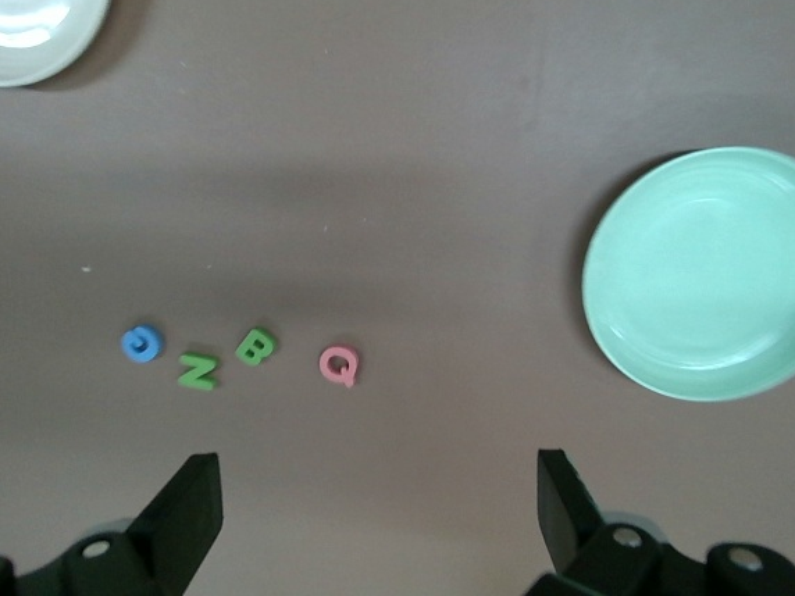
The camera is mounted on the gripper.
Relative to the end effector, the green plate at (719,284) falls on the right.
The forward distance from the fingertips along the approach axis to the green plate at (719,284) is 26.1 centimeters.
